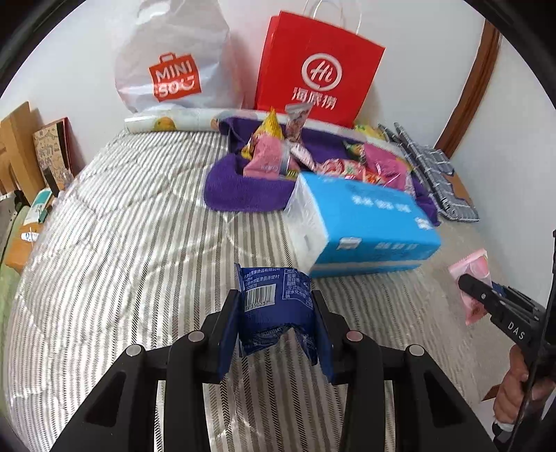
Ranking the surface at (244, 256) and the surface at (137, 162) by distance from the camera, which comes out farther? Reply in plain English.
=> That's the surface at (137, 162).
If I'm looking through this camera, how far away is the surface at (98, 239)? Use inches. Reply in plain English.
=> That's 6.2 inches.
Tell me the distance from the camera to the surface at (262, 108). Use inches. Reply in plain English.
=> 15.0 inches, roughly.
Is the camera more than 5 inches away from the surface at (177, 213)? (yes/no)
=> yes
